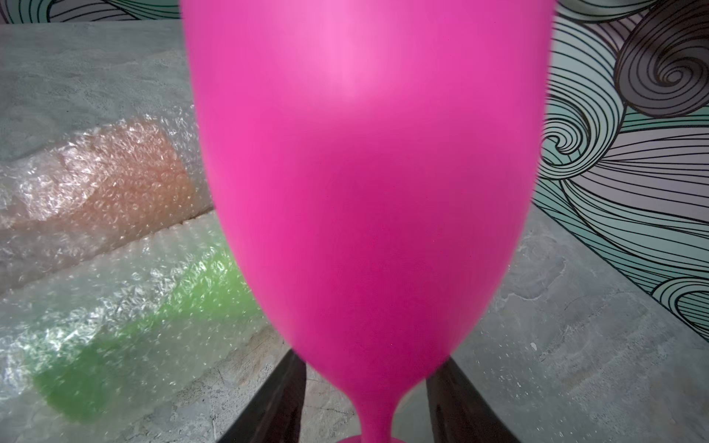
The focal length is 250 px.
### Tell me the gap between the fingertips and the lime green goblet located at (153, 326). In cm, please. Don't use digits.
fourteen centimetres

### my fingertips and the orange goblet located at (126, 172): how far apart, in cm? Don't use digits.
twenty-three centimetres

